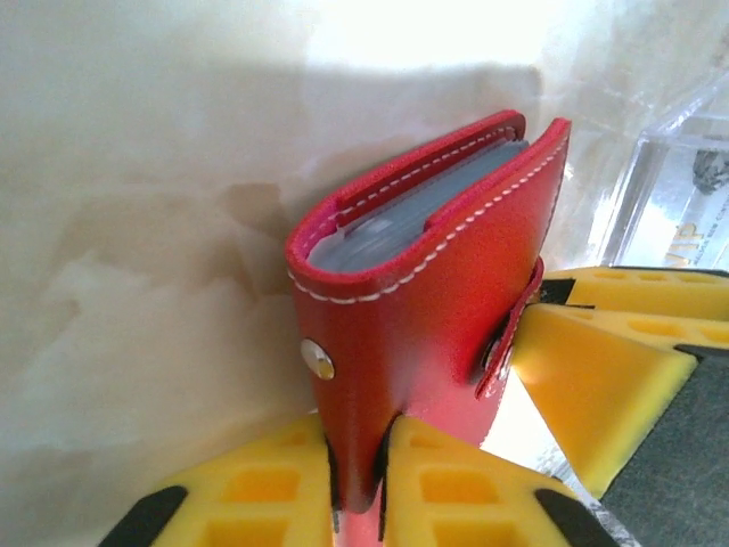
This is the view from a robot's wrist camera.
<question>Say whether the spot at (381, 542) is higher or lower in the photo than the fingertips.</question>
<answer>Lower</answer>
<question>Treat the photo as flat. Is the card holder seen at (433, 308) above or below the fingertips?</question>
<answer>Above</answer>
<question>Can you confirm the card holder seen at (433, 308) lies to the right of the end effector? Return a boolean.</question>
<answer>True</answer>
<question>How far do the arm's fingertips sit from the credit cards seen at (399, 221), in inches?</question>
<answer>1.9 inches</answer>
